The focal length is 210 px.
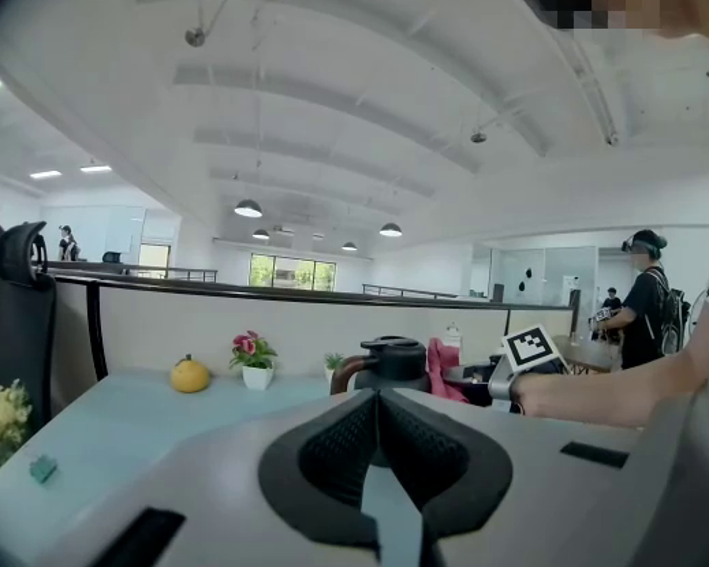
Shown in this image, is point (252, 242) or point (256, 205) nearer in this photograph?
point (256, 205)

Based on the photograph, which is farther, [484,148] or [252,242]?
[252,242]

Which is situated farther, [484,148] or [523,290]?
[523,290]

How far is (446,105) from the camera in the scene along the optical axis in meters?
2.194

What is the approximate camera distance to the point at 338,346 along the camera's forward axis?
646 mm

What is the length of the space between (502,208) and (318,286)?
4678 mm

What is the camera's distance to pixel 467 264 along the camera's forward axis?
4050 millimetres

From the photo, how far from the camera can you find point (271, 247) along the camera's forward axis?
537.4cm

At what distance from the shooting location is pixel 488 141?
2.601 meters

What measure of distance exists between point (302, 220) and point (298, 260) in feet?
4.063

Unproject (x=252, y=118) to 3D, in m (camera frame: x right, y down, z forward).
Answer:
(-1.739, -2.731, 2.754)

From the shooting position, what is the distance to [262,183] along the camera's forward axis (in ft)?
14.527

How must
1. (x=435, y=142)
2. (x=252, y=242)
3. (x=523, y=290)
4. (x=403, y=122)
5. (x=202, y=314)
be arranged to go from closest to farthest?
(x=202, y=314) < (x=403, y=122) < (x=435, y=142) < (x=523, y=290) < (x=252, y=242)

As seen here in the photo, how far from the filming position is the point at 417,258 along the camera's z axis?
518.2 centimetres

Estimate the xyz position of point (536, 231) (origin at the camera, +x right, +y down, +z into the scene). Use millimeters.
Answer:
(2948, -880, 2621)

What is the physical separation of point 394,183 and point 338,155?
1353 mm

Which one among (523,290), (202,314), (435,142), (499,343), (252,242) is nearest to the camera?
(202,314)

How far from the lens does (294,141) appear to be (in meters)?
3.450

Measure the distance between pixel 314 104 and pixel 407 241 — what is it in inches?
150.33

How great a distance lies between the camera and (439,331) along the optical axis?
80.4 centimetres

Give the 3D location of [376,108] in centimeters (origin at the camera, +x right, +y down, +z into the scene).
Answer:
(27.7, -261.5, 255.1)

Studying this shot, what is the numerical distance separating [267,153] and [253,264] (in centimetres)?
284.5

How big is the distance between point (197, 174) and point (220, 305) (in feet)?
16.141
